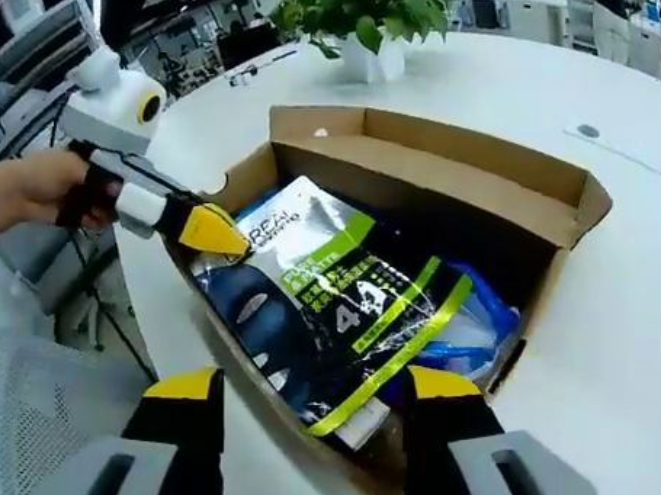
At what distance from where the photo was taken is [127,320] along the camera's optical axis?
1401mm

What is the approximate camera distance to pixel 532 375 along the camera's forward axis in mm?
168

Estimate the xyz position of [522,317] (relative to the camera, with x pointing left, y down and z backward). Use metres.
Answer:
(-0.106, 0.039, -0.142)

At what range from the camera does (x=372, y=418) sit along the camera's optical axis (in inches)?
5.18

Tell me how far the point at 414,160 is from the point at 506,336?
204 mm

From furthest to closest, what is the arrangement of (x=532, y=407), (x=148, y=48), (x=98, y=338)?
(x=148, y=48) → (x=98, y=338) → (x=532, y=407)

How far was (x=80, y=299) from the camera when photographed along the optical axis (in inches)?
65.12

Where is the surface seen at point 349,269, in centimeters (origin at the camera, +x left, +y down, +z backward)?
(-1.2, 1.3, -18.7)

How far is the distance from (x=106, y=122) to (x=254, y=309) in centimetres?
16.7

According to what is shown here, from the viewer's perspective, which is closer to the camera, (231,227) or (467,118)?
(231,227)

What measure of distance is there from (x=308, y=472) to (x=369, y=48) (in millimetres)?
594

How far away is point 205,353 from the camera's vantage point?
0.854 feet

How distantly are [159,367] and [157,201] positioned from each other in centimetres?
18.7

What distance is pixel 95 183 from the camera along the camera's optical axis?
0.161 meters

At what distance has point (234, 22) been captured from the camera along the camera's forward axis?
15.588 feet

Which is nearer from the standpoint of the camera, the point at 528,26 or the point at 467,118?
the point at 467,118

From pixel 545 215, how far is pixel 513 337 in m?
0.107

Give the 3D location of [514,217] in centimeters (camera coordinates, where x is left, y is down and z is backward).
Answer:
(-11.4, -1.8, -16.4)

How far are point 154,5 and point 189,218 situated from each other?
22.420 feet

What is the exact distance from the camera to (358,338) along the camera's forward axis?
0.157 metres

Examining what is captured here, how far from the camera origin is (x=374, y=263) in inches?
7.33

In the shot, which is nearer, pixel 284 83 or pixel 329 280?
pixel 329 280

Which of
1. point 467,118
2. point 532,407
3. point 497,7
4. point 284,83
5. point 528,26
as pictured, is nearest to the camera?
point 532,407
